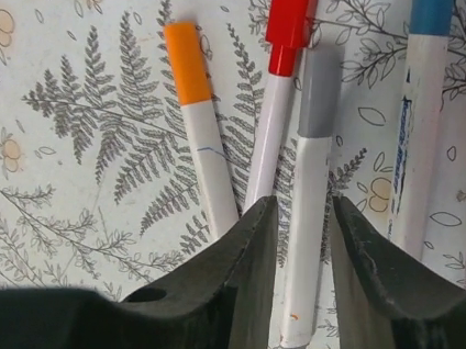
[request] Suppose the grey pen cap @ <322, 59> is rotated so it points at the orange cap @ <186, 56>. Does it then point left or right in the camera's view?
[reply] Left
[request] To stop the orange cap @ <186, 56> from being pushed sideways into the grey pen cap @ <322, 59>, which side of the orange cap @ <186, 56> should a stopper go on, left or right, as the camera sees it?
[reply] Right
